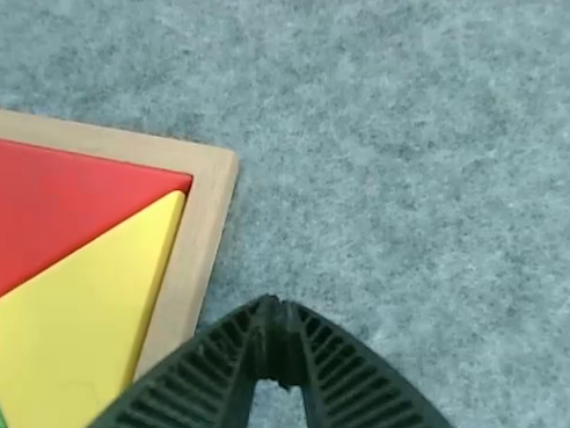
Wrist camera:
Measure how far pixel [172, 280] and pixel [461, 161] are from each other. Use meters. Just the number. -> 0.089
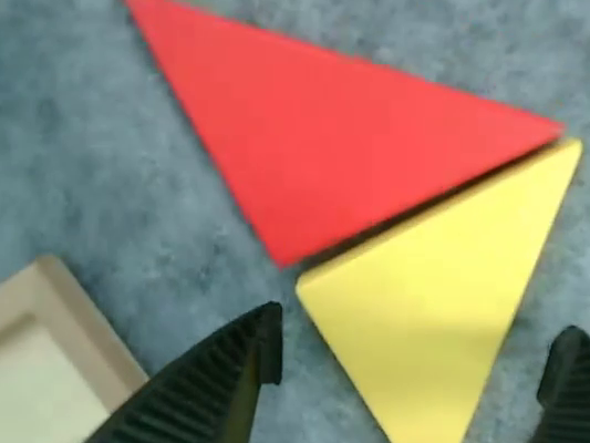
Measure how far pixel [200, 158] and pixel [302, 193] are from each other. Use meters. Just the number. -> 0.029
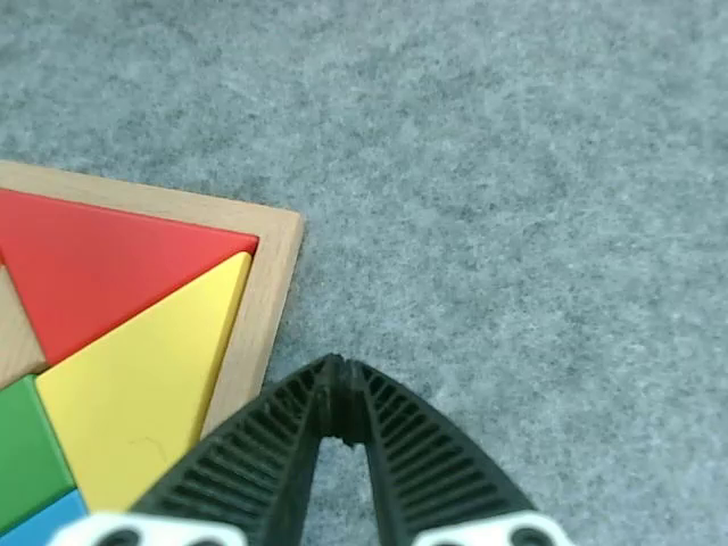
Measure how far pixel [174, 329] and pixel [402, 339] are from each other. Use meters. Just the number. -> 0.063
